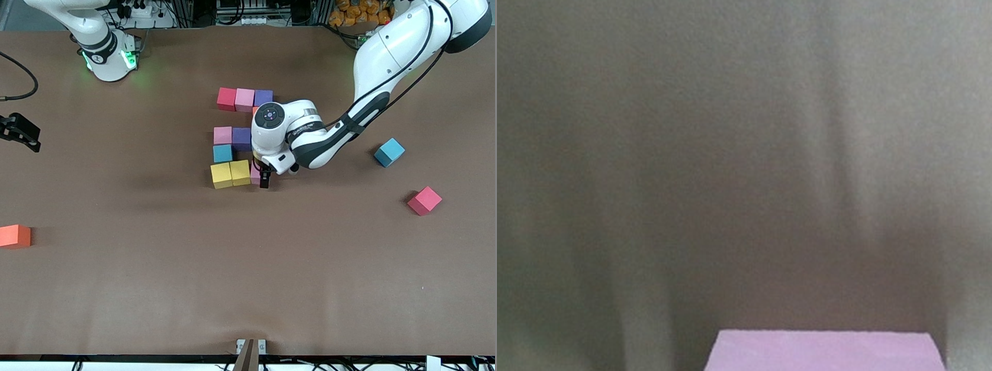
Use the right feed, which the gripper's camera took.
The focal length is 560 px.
### Depth reading at the surface at column 657, row 290? [cm] Tell me briefly.
The camera is 16.2 centimetres from the surface at column 657, row 290.

### Depth reading at the surface at column 661, row 272? [cm] Tell me briefly.
The camera is 16.2 centimetres from the surface at column 661, row 272.

### Depth reading at the surface at column 695, row 334? [cm] Tell me briefly.
The camera is 16.3 centimetres from the surface at column 695, row 334.

